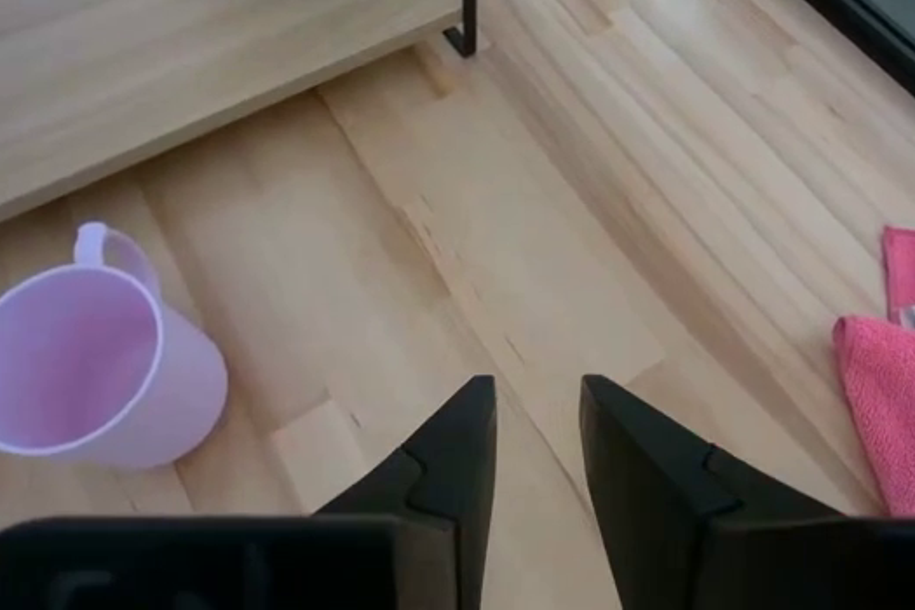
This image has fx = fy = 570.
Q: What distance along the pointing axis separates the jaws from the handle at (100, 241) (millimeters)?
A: ~176mm
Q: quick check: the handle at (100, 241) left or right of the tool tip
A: Left
